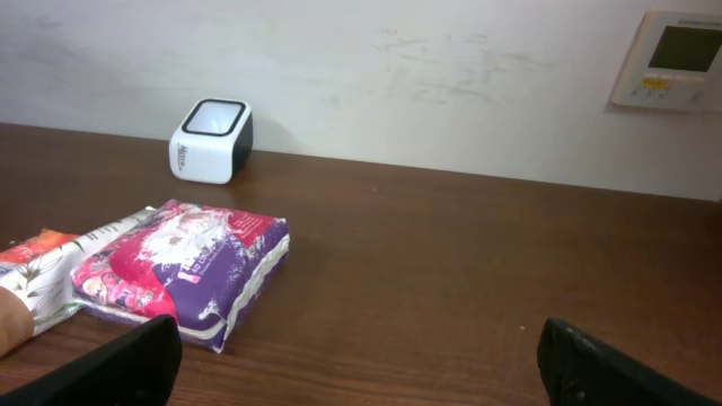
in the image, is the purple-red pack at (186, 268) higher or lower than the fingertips Higher.
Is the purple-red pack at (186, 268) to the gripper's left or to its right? Left.
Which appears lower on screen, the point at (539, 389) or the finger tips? The point at (539, 389).
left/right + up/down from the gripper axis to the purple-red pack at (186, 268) Left by 0.129 m / down by 0.088 m.
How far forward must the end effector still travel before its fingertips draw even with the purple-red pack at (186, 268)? Roughly 0.155 m.
